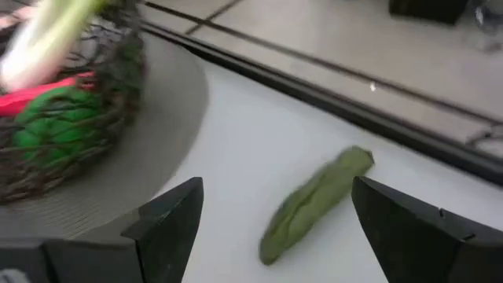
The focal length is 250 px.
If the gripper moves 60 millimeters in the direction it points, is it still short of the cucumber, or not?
yes
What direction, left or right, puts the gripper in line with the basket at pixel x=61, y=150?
left
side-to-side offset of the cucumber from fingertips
right 34 millimeters
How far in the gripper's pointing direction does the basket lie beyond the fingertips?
85 millimeters
